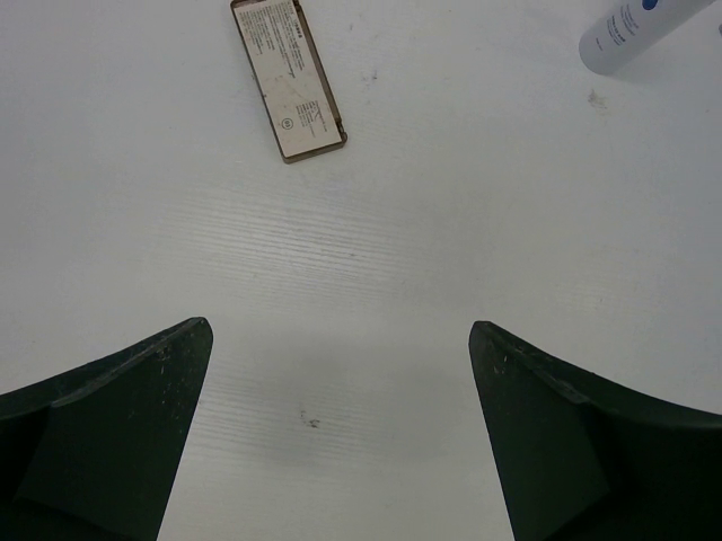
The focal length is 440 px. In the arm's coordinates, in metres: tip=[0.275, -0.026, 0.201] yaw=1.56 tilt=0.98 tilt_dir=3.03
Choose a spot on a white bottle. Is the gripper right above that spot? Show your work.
White bottle: at (637, 23)
Where the gripper would land: (312, 322)
Gap right in the picture ~ 0.229 m
Gap up in the picture ~ 0.216 m
Picture right, in the arm's axes = (cos(yaw), sin(yaw)) = (cos(1.56), sin(1.56)) = (0.011, 1.000)
Picture up, in the arm's axes = (-sin(yaw), cos(yaw)) = (-1.000, 0.011)
Move = gap right * picture right + gap up * picture up = 0.229 * (0.011, 1.000) + 0.216 * (-1.000, 0.011) = (-0.213, 0.231) m
Target = tip + move = (0.275, -0.026) + (-0.213, 0.231) = (0.062, 0.205) m
Length of the move = sqrt((-0.213)**2 + 0.231**2) = 0.314 m
Lined up (within 0.02 m)? 0.314 >= 0.02, so no
